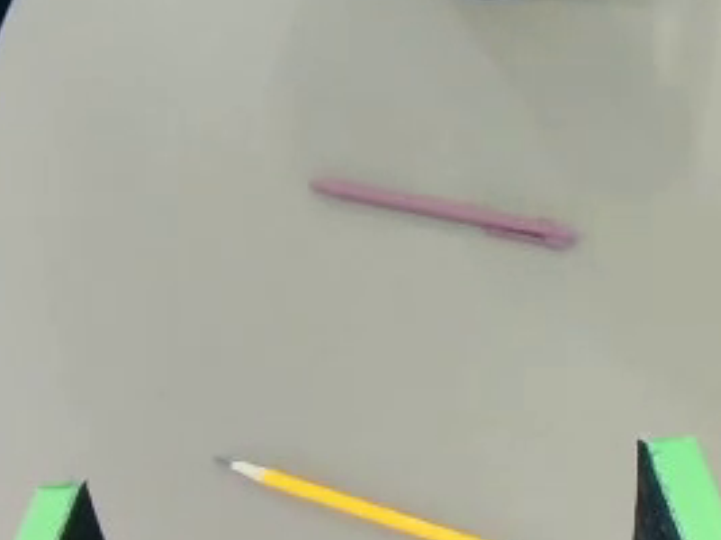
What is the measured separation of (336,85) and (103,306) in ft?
0.583

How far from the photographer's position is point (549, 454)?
1.542 ft

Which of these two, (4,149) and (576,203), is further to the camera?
(4,149)

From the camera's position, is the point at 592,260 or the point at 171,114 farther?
the point at 171,114

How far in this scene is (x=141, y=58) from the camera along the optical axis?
56.1cm

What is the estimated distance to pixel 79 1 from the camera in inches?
22.78

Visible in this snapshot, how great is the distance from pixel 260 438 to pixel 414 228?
13.5 centimetres

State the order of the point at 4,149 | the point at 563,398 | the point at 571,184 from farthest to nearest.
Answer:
the point at 4,149, the point at 571,184, the point at 563,398

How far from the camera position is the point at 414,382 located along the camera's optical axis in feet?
1.600

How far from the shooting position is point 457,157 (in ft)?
1.720

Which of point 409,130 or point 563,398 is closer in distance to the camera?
point 563,398

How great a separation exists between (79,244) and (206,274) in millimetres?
76

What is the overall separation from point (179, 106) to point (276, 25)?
0.075m

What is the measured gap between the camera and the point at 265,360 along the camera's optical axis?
49.8 cm

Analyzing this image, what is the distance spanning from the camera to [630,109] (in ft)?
1.718

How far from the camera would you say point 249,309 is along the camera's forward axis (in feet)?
1.664

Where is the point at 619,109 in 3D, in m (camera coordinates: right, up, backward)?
(0.144, 0.088, -0.524)

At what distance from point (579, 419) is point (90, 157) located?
30.4 centimetres

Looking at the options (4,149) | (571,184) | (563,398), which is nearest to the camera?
(563,398)

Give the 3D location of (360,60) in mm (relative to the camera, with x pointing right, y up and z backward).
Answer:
(0, 118, -548)

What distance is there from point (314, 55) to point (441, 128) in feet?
0.284

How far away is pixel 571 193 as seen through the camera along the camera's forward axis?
1.679 ft

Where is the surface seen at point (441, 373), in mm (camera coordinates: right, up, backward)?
(40, -52, -488)
